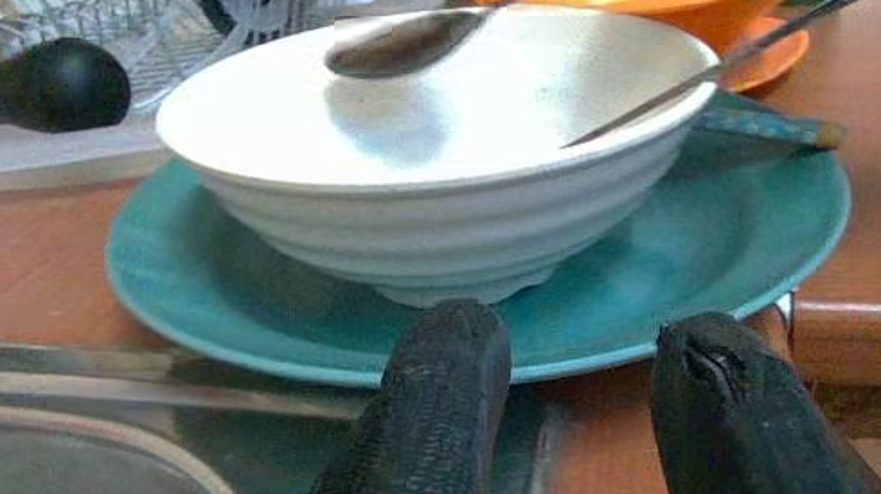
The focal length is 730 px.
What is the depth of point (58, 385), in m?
0.21
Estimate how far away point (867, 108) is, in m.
0.36
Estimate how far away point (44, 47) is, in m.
0.33
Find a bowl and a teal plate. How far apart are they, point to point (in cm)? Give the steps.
Bowl: pixel (425, 185), depth ≈ 14.7 cm
Teal plate: pixel (745, 220), depth ≈ 22.9 cm
Offset in the image plane ≈ 9.1 cm
Depth offset = 22.9 - 14.7 = 8.2 cm
Total distance = sqrt(offset in the image plane^2 + depth offset^2) = sqrt(9.1^2 + 8.2^2) = 12.2 cm
